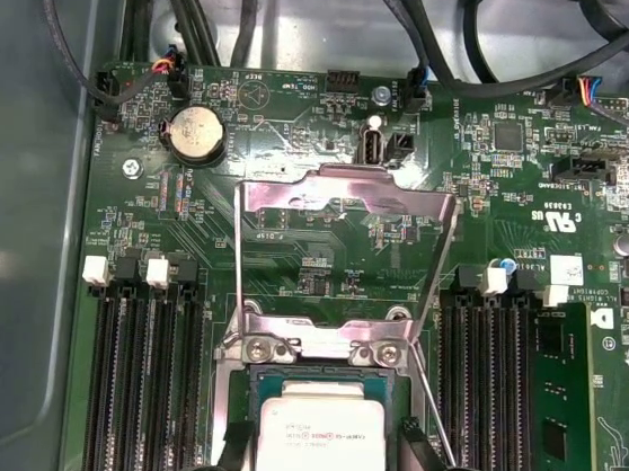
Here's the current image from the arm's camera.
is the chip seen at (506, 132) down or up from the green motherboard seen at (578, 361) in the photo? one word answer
up

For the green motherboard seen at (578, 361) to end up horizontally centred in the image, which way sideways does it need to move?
left

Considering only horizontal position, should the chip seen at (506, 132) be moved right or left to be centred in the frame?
left

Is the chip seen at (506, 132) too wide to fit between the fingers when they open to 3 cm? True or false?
false

